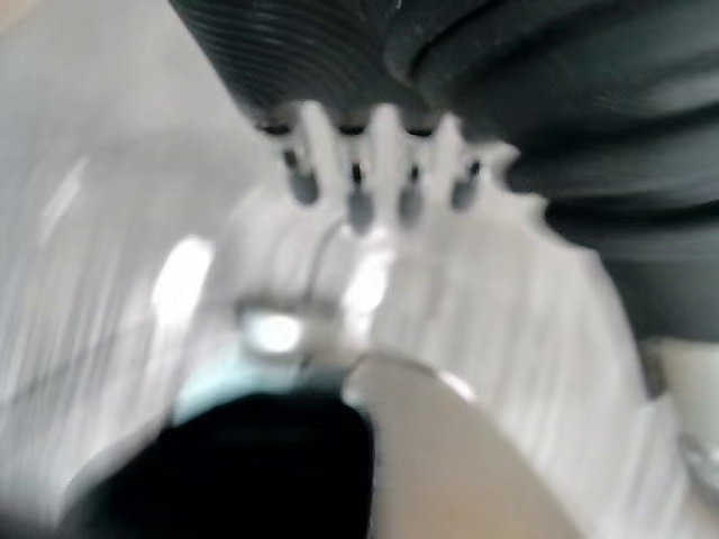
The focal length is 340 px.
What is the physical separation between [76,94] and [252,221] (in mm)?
296

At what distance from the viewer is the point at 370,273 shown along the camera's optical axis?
0.59m

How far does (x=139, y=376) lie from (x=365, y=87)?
2.021 ft

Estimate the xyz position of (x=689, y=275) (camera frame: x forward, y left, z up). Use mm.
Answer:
(78, -74, 1)

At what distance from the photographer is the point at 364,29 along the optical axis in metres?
0.07

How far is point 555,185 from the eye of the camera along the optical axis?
0.228ft

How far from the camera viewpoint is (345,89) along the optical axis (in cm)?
8.3

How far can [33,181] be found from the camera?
49.0cm

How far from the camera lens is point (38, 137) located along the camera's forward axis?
485 mm

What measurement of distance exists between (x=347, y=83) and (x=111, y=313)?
23.56 inches

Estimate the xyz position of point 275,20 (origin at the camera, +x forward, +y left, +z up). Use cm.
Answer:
(6.5, 1.8, 4.9)

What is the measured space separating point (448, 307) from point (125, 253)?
53.0cm

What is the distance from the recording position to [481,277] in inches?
24.38

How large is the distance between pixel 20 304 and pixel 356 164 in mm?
630

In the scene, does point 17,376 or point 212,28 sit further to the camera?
point 17,376

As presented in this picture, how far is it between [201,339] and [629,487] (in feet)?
2.86

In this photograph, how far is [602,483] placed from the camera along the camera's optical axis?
68.5cm

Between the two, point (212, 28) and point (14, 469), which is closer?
point (212, 28)

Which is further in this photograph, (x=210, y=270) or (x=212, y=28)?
(x=210, y=270)

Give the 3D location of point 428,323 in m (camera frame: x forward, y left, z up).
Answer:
(0.610, -0.107, -0.080)

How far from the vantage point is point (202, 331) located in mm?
550
